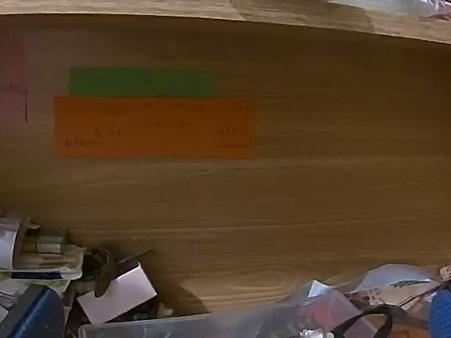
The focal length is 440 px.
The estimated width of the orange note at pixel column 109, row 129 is 60 mm.
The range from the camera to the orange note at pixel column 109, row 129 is 430 mm.
